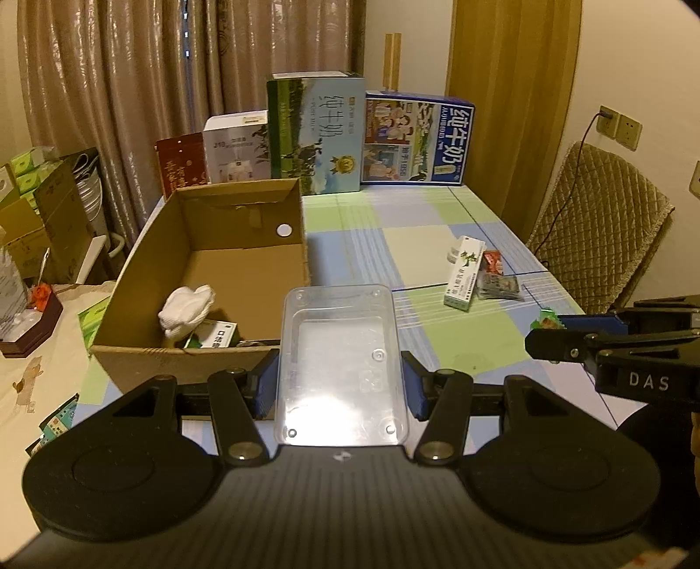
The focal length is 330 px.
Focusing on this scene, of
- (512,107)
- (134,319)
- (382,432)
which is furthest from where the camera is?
(512,107)

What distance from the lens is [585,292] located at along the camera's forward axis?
0.80 m

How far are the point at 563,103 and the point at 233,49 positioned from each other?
1342 millimetres

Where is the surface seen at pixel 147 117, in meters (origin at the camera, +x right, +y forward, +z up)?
(-0.949, 1.244, 0.780)

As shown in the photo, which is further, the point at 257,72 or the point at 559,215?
the point at 257,72

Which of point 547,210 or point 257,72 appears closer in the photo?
point 547,210

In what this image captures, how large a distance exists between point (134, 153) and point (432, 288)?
1.55 m

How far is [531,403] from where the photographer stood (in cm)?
7.8

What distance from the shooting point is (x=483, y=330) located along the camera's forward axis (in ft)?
1.42

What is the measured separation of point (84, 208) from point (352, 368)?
1574 mm

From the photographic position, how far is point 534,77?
2.356ft

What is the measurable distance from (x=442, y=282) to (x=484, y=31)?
0.69 meters

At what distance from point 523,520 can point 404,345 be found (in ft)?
1.27

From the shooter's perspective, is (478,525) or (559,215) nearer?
(478,525)

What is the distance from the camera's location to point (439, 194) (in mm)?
758

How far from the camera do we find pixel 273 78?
535 millimetres

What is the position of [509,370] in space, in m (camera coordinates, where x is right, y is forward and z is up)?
(0.221, 0.380, -0.123)

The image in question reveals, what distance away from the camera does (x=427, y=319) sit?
0.45 m

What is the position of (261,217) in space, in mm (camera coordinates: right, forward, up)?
(-134, 525, 99)

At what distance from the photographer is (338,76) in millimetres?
554

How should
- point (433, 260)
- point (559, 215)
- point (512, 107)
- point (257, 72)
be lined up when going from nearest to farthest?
1. point (433, 260)
2. point (512, 107)
3. point (559, 215)
4. point (257, 72)

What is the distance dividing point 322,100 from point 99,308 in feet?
2.34

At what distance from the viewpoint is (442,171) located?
0.77 m
